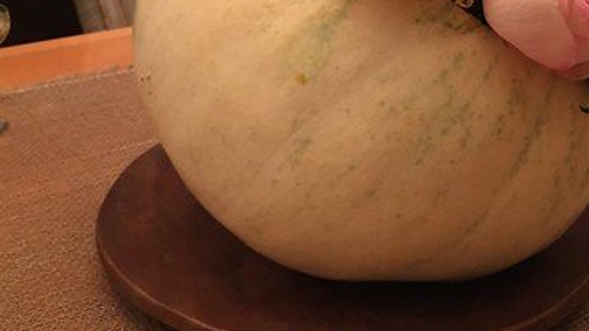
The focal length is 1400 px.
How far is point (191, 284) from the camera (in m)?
0.924
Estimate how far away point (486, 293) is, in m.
0.935
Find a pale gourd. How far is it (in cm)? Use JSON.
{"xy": [346, 99], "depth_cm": 84.4}
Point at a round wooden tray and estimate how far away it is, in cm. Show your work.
Location: (313, 305)
Edges: (101, 256), (584, 300)
Apparent size = √((584 - 101)² + (300 - 256)²) = 485 px
Physical size ≈ 32.1 cm
Depth = focal length × physical size / apparent size = 1400 × 32.1 / 485 = 92.7 cm
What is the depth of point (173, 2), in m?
0.890
